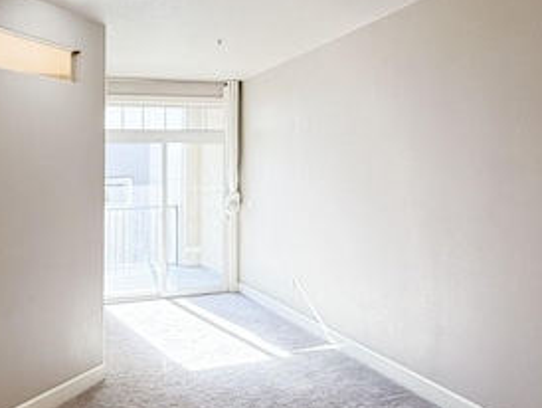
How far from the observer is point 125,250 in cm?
781

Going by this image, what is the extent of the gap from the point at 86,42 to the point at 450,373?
3046mm

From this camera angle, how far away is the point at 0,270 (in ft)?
11.6

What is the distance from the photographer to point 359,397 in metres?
4.29

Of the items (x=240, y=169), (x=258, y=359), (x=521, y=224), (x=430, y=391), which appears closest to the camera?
(x=521, y=224)

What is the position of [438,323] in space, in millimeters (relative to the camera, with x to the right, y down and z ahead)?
(1034, 752, 4179)

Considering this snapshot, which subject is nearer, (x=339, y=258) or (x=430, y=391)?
(x=430, y=391)

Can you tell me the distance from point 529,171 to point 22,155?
8.71ft

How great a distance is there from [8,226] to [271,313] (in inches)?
144

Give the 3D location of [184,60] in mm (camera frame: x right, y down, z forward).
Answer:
(-788, -1261, 6267)

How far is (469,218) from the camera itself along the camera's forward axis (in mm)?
3888

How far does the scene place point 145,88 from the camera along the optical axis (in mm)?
7323

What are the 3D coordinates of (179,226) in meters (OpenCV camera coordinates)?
(-1.15, 0.30, 8.33)

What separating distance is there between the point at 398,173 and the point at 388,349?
1.23 metres

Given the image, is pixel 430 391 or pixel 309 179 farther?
pixel 309 179

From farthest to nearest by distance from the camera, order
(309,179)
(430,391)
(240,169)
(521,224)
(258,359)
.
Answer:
(240,169) → (309,179) → (258,359) → (430,391) → (521,224)

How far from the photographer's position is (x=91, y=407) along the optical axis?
3.95m

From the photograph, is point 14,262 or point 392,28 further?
point 392,28

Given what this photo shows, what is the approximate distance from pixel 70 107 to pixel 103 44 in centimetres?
65

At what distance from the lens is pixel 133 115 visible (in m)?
7.45

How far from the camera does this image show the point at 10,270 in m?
3.61

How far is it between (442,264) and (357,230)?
1144 mm

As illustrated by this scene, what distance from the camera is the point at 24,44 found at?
13.0ft
